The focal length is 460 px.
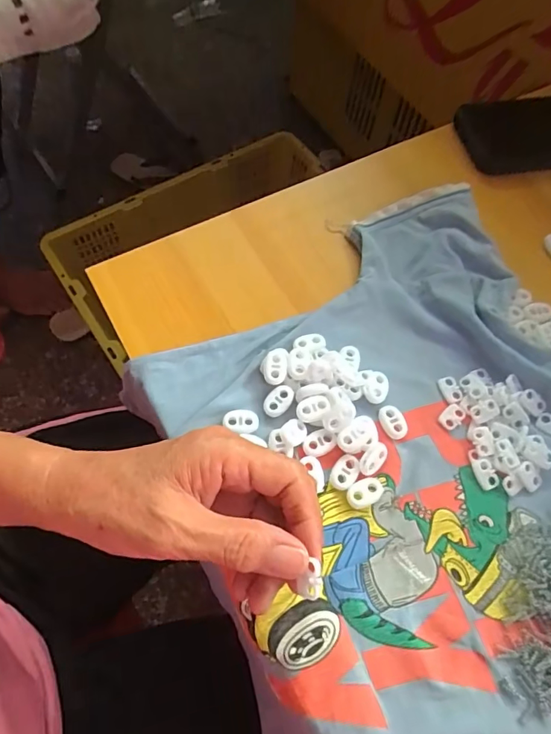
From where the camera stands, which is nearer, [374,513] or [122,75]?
[374,513]

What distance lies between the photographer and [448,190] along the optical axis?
37.9 centimetres

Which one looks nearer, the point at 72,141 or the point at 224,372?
the point at 224,372

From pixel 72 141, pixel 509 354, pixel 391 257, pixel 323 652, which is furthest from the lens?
pixel 72 141

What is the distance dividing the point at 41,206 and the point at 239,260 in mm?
884

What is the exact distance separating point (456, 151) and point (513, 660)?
382 mm

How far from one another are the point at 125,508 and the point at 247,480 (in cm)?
5.6

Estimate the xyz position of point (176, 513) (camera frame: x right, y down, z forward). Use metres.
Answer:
(-0.044, 0.065, 0.206)

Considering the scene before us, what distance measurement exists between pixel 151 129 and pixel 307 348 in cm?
102.3

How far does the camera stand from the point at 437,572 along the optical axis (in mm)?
268

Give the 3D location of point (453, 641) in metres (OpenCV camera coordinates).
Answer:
(0.097, 0.150, 0.252)

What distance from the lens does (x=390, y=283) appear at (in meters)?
0.34

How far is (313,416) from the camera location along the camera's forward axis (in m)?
0.29

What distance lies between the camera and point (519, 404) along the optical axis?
0.30 metres

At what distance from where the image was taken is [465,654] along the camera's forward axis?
0.819 feet

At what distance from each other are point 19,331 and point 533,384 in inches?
34.54

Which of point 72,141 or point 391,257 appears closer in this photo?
point 391,257

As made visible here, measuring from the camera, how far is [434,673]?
0.24m

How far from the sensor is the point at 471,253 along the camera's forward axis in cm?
35.0

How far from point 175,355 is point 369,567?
180mm

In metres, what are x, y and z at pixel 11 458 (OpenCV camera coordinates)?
(-0.134, 0.046, 0.233)

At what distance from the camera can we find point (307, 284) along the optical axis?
0.36 m

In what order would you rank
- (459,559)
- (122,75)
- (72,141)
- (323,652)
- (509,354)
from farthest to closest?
(72,141) → (122,75) → (509,354) → (459,559) → (323,652)
